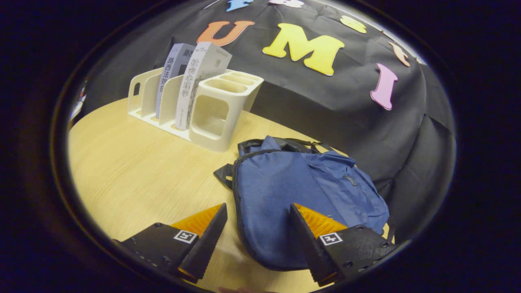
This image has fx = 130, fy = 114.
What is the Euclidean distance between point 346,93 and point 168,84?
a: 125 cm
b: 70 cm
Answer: b
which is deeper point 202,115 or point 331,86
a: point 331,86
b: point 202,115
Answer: a
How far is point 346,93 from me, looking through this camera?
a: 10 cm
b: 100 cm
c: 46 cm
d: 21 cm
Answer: c
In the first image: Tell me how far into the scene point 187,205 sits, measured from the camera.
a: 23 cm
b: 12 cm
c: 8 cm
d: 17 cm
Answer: d
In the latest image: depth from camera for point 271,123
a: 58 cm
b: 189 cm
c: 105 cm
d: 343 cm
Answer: a
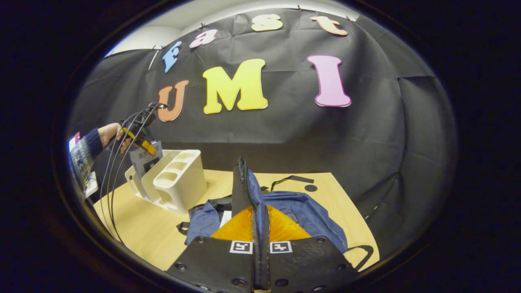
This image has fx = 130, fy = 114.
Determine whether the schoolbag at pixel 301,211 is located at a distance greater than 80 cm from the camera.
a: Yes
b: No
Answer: b
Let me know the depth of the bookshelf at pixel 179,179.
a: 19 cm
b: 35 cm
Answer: b
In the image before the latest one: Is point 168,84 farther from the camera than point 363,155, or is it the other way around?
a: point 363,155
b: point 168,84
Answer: a
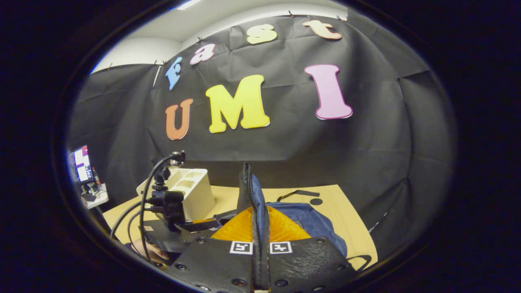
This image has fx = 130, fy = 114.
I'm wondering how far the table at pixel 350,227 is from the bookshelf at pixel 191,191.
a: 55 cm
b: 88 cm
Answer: a
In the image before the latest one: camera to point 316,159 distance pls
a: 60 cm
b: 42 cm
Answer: a
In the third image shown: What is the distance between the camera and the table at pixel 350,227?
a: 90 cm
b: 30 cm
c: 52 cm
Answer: b
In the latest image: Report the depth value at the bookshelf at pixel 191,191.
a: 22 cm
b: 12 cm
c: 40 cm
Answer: c
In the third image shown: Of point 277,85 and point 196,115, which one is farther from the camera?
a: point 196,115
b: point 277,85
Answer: a
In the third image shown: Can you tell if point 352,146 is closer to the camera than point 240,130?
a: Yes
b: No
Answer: a
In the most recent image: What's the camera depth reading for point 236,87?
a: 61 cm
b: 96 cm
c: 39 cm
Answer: a
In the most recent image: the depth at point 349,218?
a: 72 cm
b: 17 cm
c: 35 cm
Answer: c
